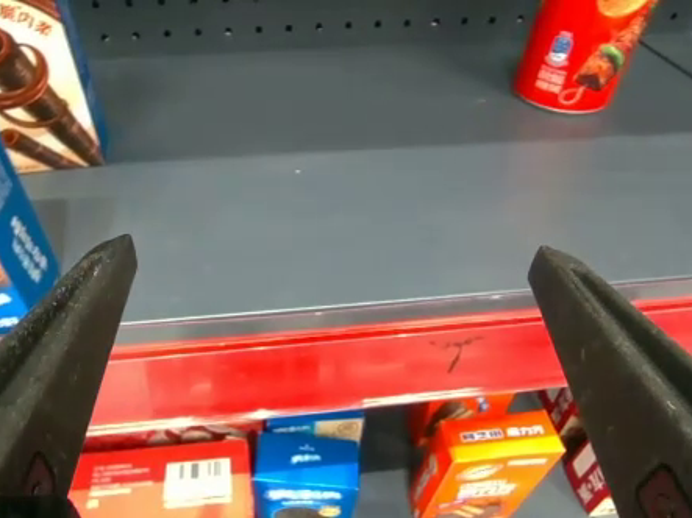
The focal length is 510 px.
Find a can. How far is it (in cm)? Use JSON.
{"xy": [589, 30], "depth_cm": 31.3}
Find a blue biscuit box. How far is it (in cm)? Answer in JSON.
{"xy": [308, 465], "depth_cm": 45.5}
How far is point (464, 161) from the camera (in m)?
0.303
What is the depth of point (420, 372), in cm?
22.5
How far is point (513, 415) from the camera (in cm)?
45.2
